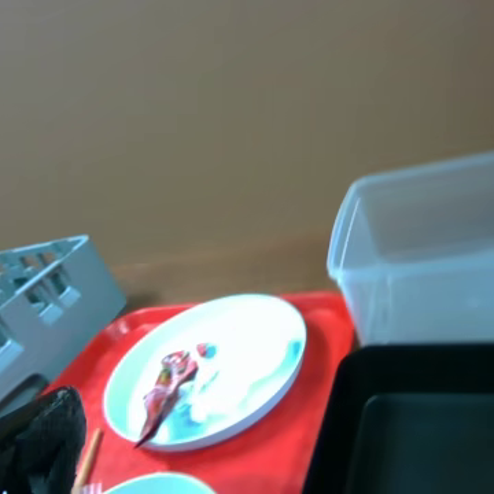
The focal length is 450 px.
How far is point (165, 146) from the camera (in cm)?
61.1
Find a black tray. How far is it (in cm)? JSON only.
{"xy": [413, 438], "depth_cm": 29.0}
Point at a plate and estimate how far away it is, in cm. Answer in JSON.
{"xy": [251, 324], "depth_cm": 44.2}
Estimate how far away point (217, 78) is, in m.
0.56
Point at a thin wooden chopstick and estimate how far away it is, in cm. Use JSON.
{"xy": [96, 439], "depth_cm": 36.5}
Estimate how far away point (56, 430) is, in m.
0.08
